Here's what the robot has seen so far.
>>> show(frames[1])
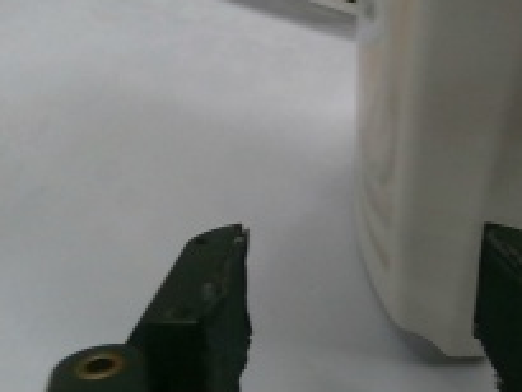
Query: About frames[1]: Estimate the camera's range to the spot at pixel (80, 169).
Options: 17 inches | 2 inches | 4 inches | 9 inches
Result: 9 inches
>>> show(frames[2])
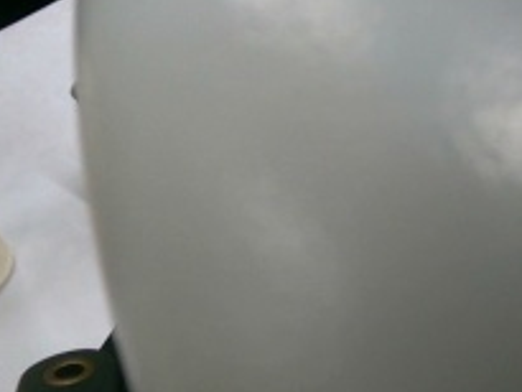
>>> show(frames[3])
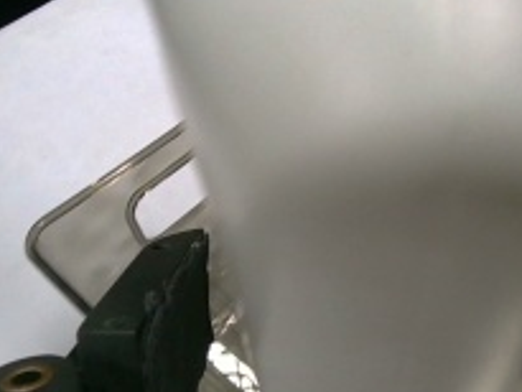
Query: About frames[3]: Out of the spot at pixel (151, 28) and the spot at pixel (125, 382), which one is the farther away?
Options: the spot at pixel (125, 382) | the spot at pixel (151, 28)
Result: the spot at pixel (151, 28)
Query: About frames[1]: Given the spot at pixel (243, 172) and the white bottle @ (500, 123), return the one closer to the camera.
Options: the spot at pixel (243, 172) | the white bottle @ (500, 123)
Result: the white bottle @ (500, 123)
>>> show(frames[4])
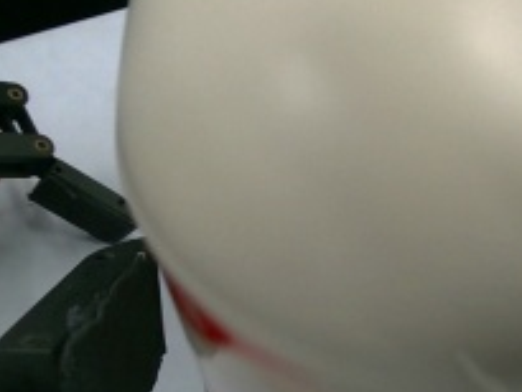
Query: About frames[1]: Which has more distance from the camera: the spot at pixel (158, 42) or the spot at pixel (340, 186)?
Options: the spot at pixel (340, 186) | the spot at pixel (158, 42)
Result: the spot at pixel (158, 42)
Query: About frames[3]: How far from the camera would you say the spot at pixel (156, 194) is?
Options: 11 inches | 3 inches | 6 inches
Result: 11 inches
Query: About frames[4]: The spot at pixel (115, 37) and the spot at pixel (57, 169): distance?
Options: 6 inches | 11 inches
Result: 6 inches
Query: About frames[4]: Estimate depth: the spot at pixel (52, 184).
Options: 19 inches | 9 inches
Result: 9 inches
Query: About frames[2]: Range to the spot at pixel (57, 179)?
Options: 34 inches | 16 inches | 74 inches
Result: 16 inches
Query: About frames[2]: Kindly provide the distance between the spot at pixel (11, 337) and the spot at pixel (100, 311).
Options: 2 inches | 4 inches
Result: 2 inches
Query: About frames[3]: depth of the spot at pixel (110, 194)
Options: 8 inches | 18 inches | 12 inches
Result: 8 inches
